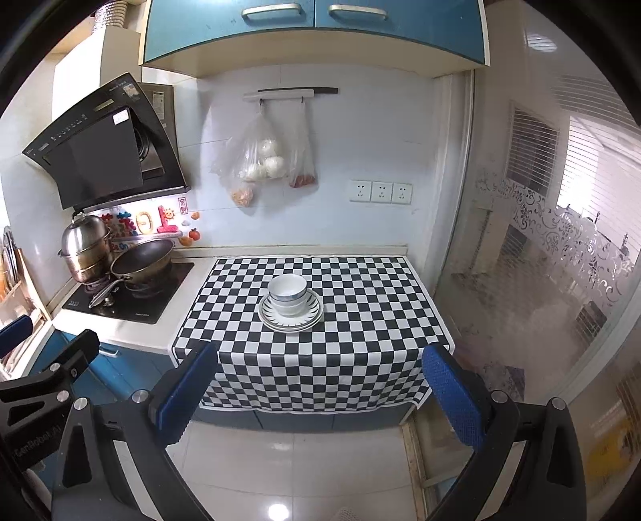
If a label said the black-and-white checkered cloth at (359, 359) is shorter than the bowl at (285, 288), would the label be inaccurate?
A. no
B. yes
B
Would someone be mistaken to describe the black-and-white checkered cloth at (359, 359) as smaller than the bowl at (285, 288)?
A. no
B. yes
B
